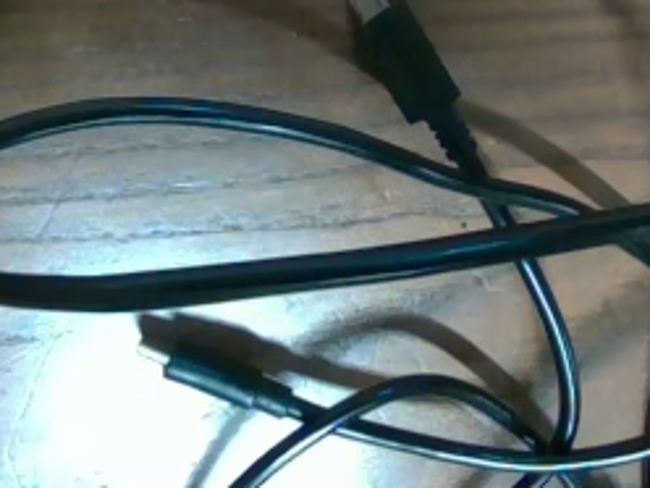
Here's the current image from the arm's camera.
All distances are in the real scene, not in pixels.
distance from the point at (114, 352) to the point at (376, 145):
6.6 centimetres.
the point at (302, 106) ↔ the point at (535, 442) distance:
9.0 centimetres.
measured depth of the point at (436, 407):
18.5 centimetres.
